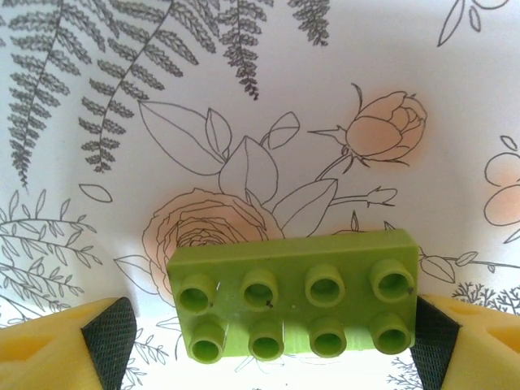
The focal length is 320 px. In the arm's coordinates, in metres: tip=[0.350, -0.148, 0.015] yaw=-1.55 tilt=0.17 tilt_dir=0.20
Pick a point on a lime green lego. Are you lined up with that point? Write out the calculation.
Lime green lego: at (326, 296)
Where the gripper would land: (268, 311)
Error right in the image ≈ 0.015 m
Error up in the image ≈ 0.012 m
Image right, in the arm's axes = (cos(yaw), sin(yaw)) = (cos(-1.55), sin(-1.55)) = (0.021, -1.000)
Image up, in the arm's axes = (-sin(yaw), cos(yaw)) = (1.000, 0.021)
Move = error right × image right + error up × image up = 0.015 × (0.021, -1.000) + 0.012 × (1.000, 0.021) = (0.012, -0.015) m
Goal = tip + move = (0.350, -0.148) + (0.012, -0.015) = (0.362, -0.163) m
Distance to move = √(0.012² + (-0.015)²) = 0.019 m
Lined up (within 0.02 m)? 0.019 < 0.02, so yes
